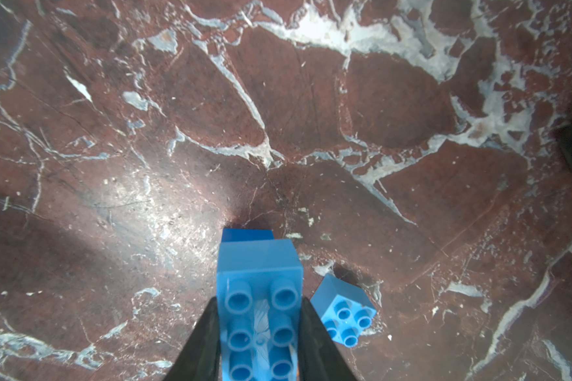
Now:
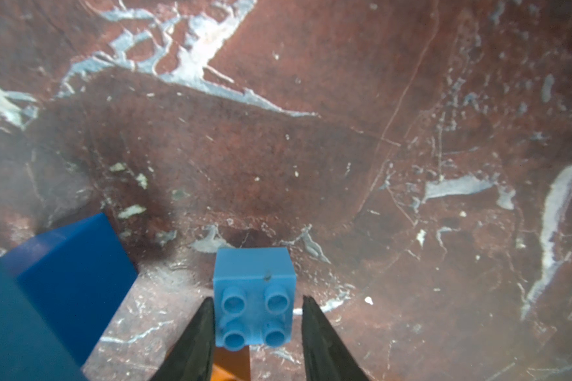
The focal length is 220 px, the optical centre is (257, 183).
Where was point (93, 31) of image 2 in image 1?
[334, 141]
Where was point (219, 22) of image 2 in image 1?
[395, 163]
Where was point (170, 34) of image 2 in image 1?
[370, 158]
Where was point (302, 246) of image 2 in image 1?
[372, 291]
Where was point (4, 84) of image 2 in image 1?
[274, 145]
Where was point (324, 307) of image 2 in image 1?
[363, 332]
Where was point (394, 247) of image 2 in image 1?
[418, 311]
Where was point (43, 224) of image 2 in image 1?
[241, 223]
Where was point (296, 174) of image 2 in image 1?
[390, 250]
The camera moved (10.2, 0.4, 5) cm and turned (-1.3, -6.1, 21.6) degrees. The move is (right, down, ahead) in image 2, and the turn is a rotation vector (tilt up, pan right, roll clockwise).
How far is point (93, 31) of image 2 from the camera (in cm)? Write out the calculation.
Same point in image 1: (334, 141)
Lens distortion: small, but non-square pixels can throw off triangulation
Depth by eye ≈ 7.4 cm
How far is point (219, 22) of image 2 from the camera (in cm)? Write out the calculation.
Same point in image 1: (395, 163)
Lens distortion: small, but non-square pixels can throw off triangulation
Depth by eye ≈ 7.6 cm
